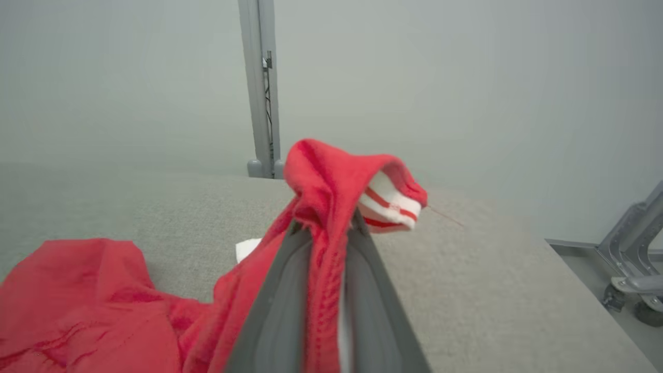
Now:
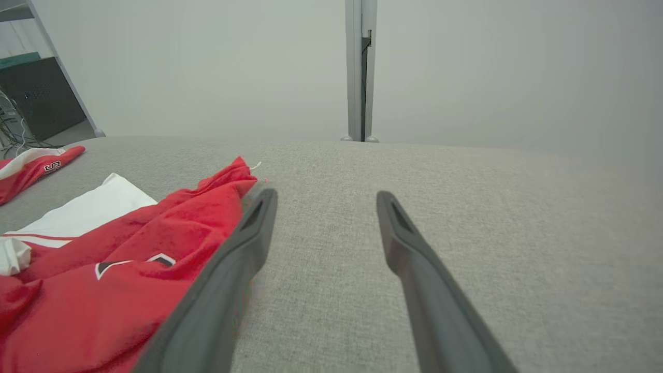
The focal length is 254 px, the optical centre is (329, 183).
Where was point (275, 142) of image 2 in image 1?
[138, 181]
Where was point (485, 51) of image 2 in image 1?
[384, 81]
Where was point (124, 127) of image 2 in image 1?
out of view
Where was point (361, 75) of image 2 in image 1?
[265, 96]
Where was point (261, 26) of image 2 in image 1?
[145, 34]
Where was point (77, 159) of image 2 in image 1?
out of view
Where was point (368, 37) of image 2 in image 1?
[268, 58]
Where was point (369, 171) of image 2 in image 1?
[229, 228]
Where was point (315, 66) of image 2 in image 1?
[212, 83]
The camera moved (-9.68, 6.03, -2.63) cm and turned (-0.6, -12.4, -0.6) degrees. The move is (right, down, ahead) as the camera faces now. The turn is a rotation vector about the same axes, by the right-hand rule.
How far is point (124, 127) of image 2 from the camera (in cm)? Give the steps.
Same point in image 1: out of view, so can't triangulate
Depth ≈ 89.5 cm
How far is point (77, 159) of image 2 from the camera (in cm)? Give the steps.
Same point in image 1: out of view, so can't triangulate
Depth ≈ 41.8 cm
